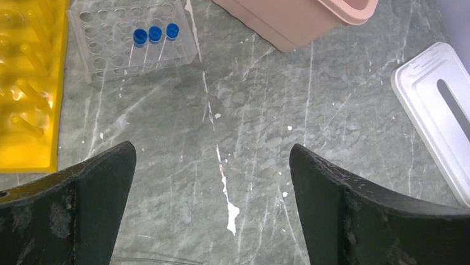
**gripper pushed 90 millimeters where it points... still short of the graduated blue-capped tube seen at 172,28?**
yes

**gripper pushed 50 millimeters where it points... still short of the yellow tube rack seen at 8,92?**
yes

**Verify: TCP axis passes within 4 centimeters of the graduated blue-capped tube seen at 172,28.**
no

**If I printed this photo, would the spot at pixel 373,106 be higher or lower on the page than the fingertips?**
higher

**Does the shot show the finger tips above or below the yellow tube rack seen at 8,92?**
below

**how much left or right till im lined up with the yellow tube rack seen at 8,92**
0.214 meters left

